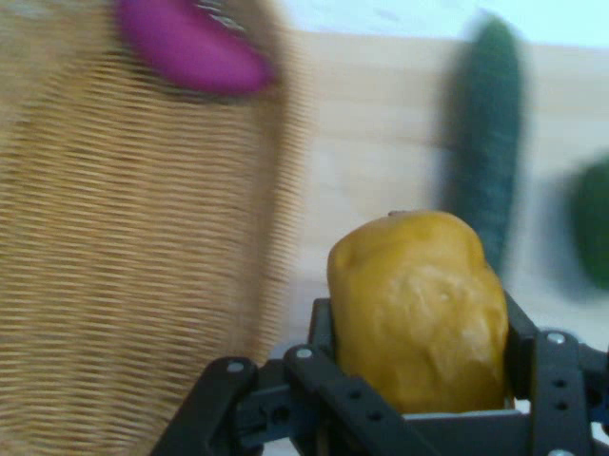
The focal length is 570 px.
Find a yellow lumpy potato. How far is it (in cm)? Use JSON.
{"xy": [418, 308], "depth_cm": 14.7}
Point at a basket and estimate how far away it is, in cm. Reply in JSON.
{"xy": [123, 265], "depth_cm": 35.6}
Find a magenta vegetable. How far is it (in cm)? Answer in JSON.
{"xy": [190, 47], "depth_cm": 33.7}
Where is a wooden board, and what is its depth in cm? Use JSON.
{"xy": [371, 143], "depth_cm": 35.1}
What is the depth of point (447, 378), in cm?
14.2
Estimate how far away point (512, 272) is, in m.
0.330
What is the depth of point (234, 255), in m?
0.347
